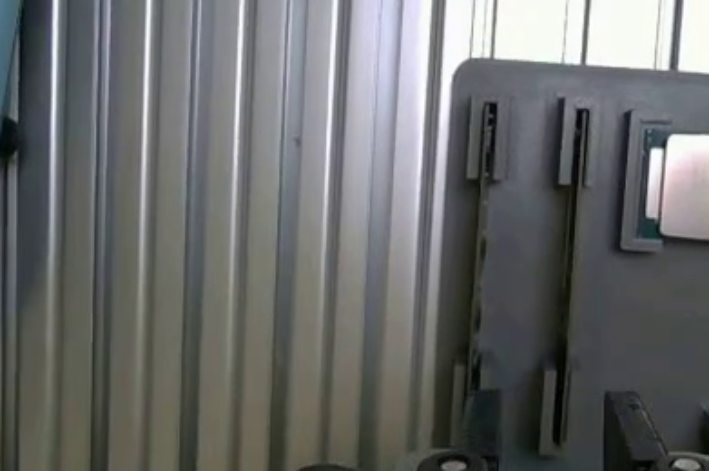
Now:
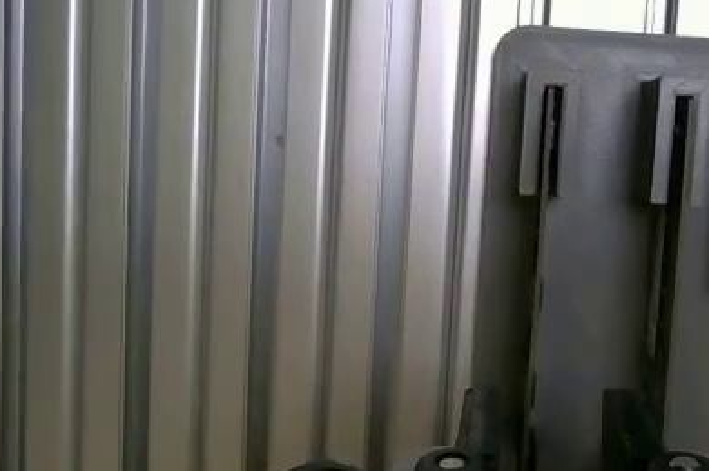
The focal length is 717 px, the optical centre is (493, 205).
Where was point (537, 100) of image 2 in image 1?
[479, 112]
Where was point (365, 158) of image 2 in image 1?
[359, 154]
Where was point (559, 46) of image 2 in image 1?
[498, 72]
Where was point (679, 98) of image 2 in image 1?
[578, 111]
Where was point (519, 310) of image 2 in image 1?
[472, 264]
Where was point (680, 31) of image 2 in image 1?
[588, 60]
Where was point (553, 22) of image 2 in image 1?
[496, 55]
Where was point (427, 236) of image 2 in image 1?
[404, 210]
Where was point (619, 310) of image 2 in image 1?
[543, 264]
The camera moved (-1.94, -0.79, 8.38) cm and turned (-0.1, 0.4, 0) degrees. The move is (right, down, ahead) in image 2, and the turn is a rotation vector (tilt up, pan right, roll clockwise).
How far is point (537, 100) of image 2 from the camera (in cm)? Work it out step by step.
Same point in image 1: (479, 112)
Lens distortion: small
Corrected for the turn = (479, 112) rotated by (0.1, -0.4, 0) degrees = (474, 111)
Disparity in x = 474 - 537 = -63 px
Pixels from centre = 474 - 493 = -19 px
Depth = (focal length × move right - pixels from centre × move ahead) / disparity = (717 × (-1.94) - (-19) × 8.38) / (-63) = (-1390.98 - (-159.22)) / (-63) = -1231.76 / (-63) = 19.6 cm
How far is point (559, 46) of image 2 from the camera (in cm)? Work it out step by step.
Same point in image 1: (498, 72)
Lens distortion: small
Corrected for the turn = (498, 72) rotated by (0.1, -0.4, 0) degrees = (493, 71)
Disparity in x = 493 - 559 = -66 px
Pixels from centre = 493 - 493 = 0 px
Depth = (focal length × move right - pixels from centre × move ahead) / disparity = (717 × (-1.94) - 0 × 8.38) / (-66) = (-1390.98 - 0) / (-66) = -1390.98 / (-66) = 21.1 cm
